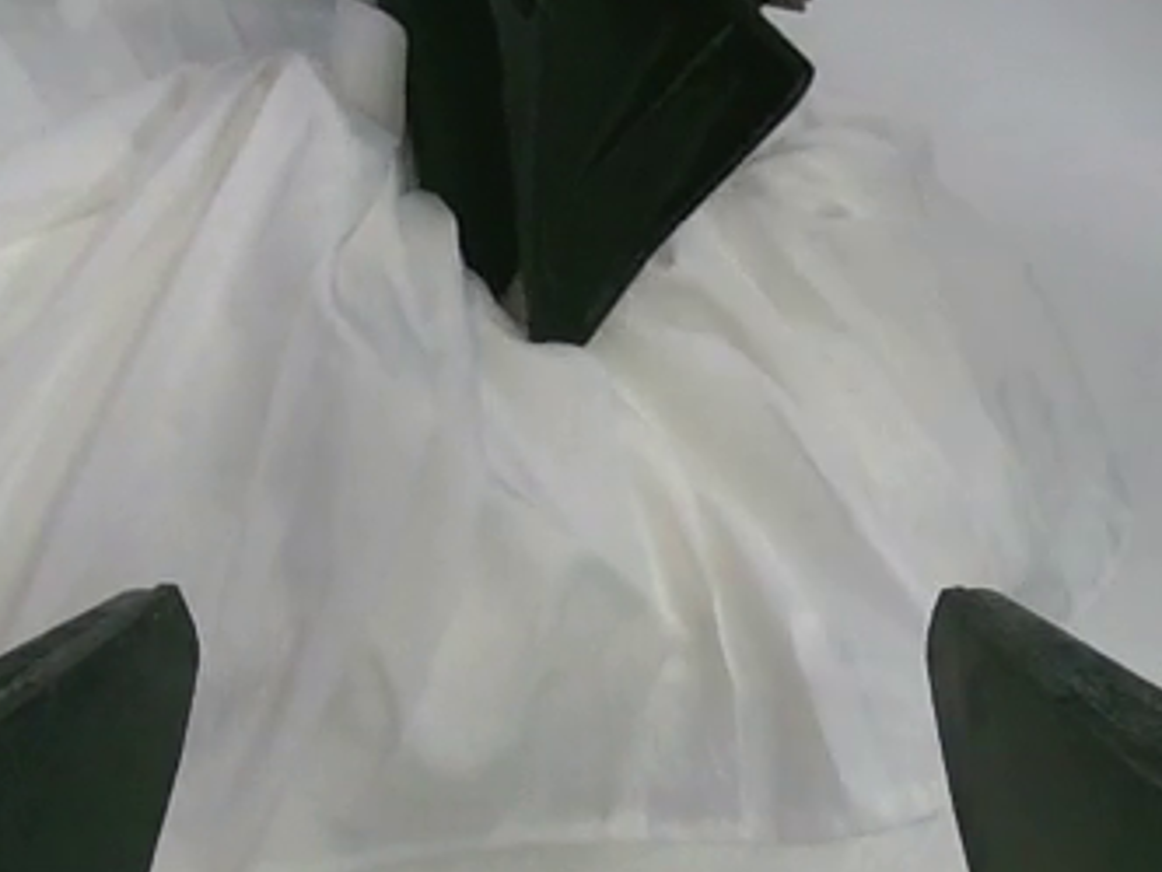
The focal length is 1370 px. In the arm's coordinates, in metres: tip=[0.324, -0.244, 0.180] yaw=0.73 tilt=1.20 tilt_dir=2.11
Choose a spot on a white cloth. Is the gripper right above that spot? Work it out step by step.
White cloth: at (526, 593)
Spot straight below the gripper: (265, 721)
Gap right in the image ≈ 0.055 m
Gap up in the image ≈ 0.030 m
Image right, in the arm's axes = (cos(yaw), sin(yaw)) = (cos(0.73), sin(0.73)) = (0.745, 0.667)
Image up, in the arm's axes = (-sin(yaw), cos(yaw)) = (-0.667, 0.745)
Move = gap right * image right + gap up * image up = 0.055 * (0.745, 0.667) + 0.030 * (-0.667, 0.745) = (0.021, 0.059) m
Goal = tip + move = (0.324, -0.244) + (0.021, 0.059) = (0.345, -0.185) m
Distance to move = sqrt(0.021^2 + 0.059^2) = 0.063 m
Lined up (within 0.02 m)? 0.063 >= 0.02, so no
